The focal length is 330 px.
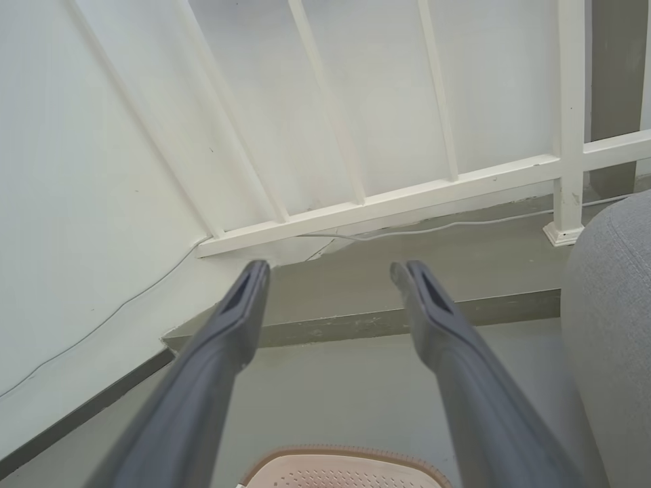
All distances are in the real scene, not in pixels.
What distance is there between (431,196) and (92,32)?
2.515 ft

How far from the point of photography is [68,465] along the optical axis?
0.75m

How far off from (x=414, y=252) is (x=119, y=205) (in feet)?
2.38

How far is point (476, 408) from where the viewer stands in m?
0.06

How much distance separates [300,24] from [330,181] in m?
0.49

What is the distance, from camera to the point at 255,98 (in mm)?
895

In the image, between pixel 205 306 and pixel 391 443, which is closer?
pixel 391 443

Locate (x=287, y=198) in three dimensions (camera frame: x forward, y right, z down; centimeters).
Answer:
(100.7, -11.2, -13.9)

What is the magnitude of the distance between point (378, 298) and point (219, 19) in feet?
2.58

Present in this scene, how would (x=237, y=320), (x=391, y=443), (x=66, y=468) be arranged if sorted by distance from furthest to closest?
(x=66, y=468) > (x=391, y=443) > (x=237, y=320)

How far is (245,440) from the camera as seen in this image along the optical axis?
0.65 metres

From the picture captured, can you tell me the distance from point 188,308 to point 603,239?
92.6cm

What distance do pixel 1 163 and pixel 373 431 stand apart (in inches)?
34.87

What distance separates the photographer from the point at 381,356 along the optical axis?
699mm

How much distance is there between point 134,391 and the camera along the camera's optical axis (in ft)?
2.91

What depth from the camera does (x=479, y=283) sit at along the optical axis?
0.67 m

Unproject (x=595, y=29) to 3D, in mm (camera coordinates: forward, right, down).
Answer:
(694, 600, -476)

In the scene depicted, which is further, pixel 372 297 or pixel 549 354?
pixel 372 297

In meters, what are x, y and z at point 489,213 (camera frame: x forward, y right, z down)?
(0.862, 0.433, -0.082)

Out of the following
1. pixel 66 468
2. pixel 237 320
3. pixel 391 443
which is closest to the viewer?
pixel 237 320

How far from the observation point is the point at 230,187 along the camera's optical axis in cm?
90.6

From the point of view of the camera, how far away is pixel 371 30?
775 millimetres

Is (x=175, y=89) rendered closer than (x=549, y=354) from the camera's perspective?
No
